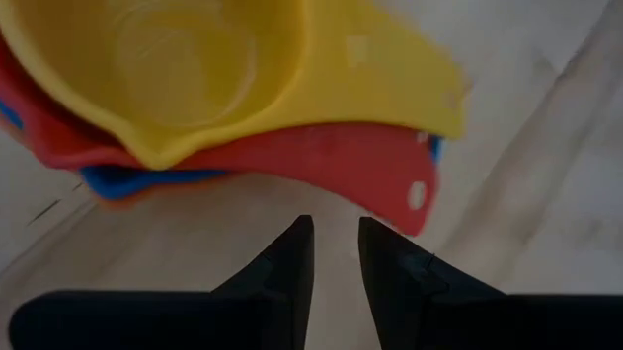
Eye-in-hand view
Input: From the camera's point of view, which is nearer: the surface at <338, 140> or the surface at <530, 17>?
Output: the surface at <338, 140>
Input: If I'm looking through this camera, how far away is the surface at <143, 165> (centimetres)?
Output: 7.0 centimeters
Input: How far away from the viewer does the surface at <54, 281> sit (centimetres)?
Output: 11.4 centimeters
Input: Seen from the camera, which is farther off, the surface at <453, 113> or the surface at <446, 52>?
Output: the surface at <446, 52>
